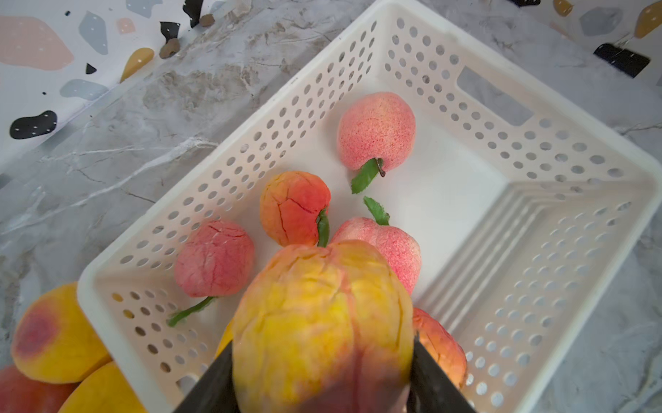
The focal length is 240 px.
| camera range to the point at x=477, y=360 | 195 mm |
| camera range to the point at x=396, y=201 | 253 mm |
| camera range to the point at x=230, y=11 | 330 mm |
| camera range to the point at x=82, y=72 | 288 mm |
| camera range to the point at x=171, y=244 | 202 mm |
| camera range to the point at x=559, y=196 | 235 mm |
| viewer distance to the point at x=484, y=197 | 257 mm |
